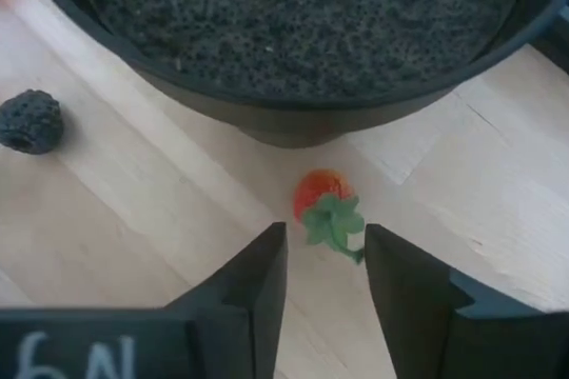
### If the arm slides the small strawberry at pixel (326, 199) to the left in the image, does that move it away from or toward the dark berry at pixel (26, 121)?
toward

### Would the dark berry appear on the right or left if this photo were shown unmirrored?
left

### If you pan a magnifier downward starting at the photo's top edge, which of the dark berry or the small strawberry at pixel (326, 199) does it pass over first?
the dark berry

